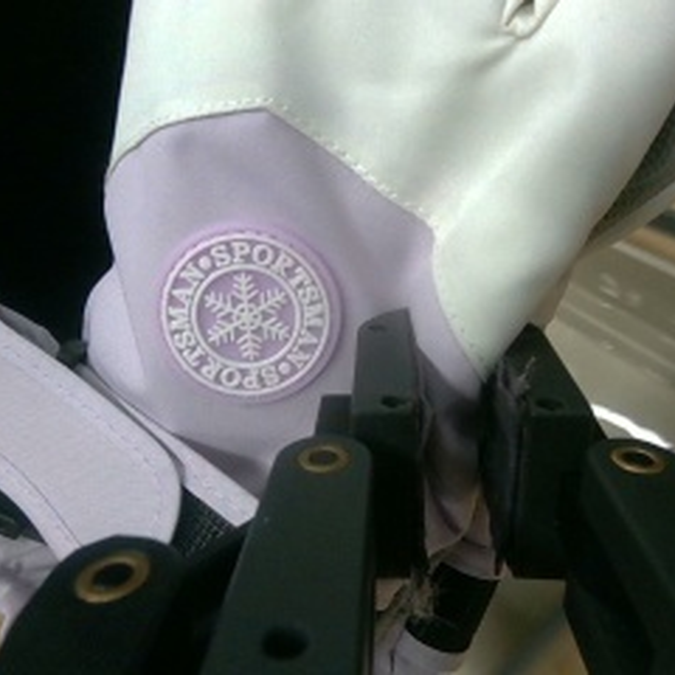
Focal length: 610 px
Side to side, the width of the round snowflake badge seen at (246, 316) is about 3 cm.
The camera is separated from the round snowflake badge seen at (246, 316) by 9 cm.
